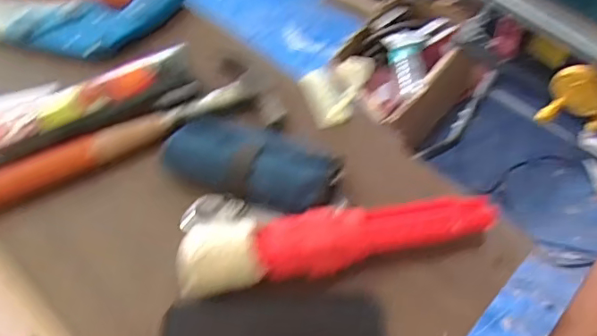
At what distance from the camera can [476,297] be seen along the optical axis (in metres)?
0.418

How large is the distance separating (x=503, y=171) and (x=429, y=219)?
143.1cm

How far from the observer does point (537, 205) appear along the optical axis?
60.00 inches

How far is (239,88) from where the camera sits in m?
0.515

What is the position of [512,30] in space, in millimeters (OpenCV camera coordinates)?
(413, -264, 1016)

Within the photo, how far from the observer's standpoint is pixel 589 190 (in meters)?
1.569

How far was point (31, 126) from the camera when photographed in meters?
0.483

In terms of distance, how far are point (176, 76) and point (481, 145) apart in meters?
1.295

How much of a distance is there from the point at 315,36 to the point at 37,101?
4.965ft

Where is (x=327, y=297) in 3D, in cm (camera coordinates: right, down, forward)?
(2.3, 10.0, 42.3)

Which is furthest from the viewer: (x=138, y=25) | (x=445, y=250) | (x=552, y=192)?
(x=552, y=192)

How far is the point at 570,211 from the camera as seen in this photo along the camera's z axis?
152.6 cm

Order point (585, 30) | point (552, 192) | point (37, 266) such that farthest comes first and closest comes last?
point (552, 192)
point (585, 30)
point (37, 266)

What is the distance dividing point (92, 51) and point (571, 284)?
134.9cm

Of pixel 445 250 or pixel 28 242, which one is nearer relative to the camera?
pixel 445 250

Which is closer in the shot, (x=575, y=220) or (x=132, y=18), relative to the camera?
(x=132, y=18)

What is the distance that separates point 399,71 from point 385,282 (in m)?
1.254

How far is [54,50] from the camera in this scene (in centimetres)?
56.6

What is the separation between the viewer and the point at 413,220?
40.9 cm

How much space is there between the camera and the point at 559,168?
5.242 feet

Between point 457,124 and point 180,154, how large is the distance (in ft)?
3.780

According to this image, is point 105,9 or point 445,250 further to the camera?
point 105,9

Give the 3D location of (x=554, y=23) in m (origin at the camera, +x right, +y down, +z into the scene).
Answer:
(0.398, -0.224, 0.815)
